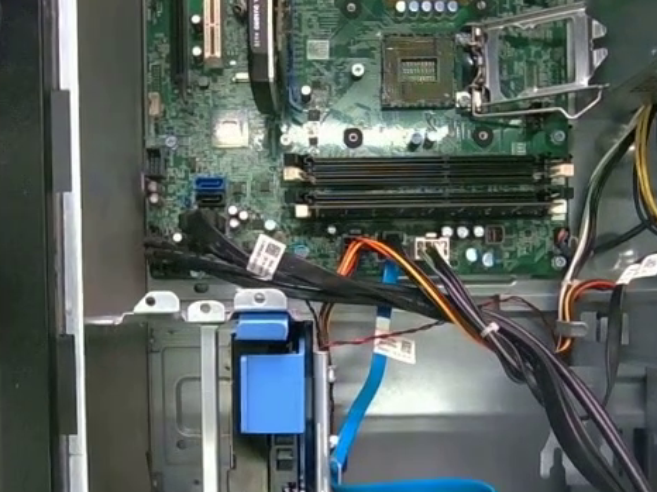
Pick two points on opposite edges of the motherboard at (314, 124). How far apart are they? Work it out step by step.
Physical size ≈ 24.5 cm
Edges: (147, 124), (567, 124)
Apparent size = 567 - 147 = 420 px
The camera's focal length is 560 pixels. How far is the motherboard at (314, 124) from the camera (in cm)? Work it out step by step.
Distance from the camera = focal length * physical size / apparent size = 560 * 24.5 / 420 = 32.7 cm
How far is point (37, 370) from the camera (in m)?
0.170
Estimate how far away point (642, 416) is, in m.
0.277
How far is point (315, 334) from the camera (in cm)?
20.0
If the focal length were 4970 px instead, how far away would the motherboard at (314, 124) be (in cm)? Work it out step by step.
Distance from the camera = focal length * physical size / apparent size = 4970 * 24.5 / 420 = 289.9 cm
